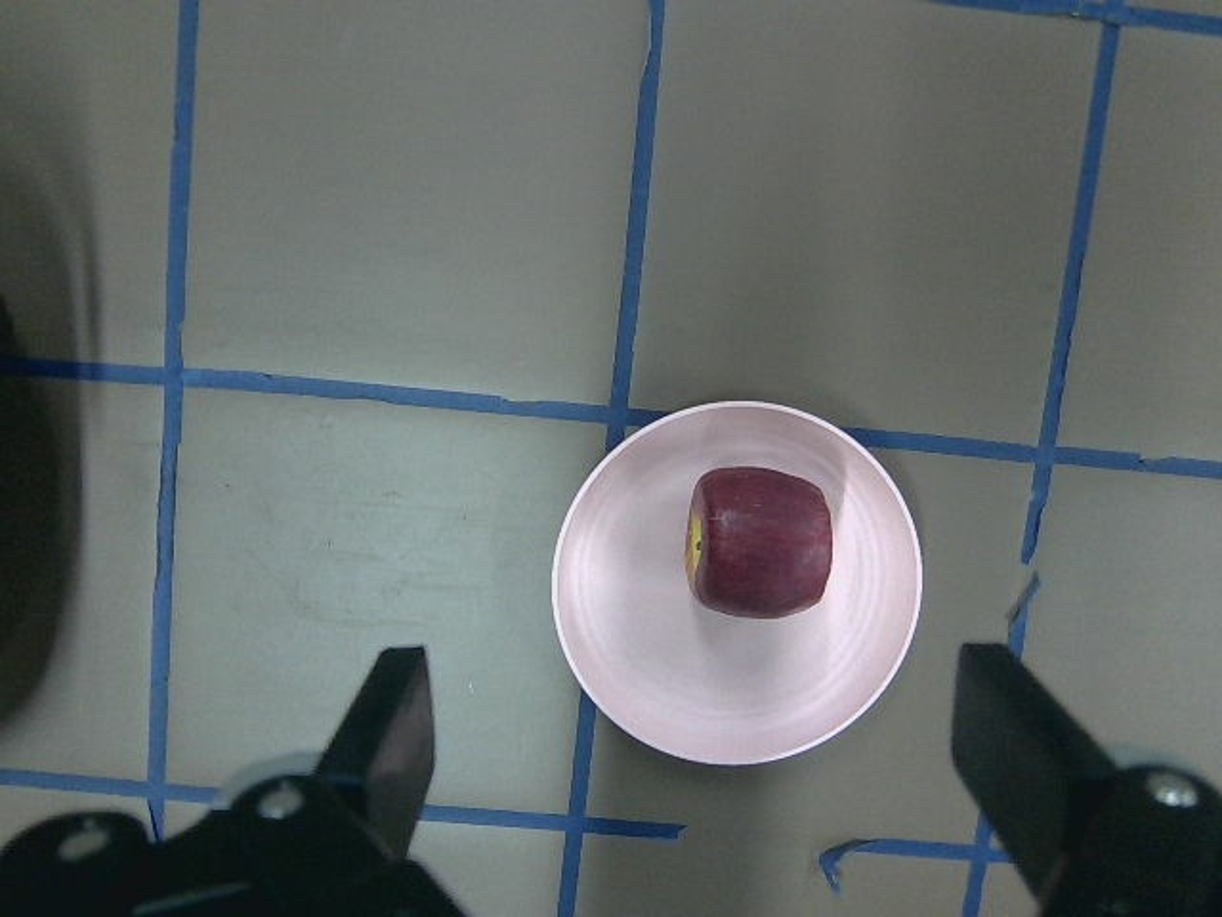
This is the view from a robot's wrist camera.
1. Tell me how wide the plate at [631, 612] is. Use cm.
roughly 19.2 cm
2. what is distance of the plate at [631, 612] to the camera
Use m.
roughly 0.483 m
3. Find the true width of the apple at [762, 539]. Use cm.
roughly 6.9 cm
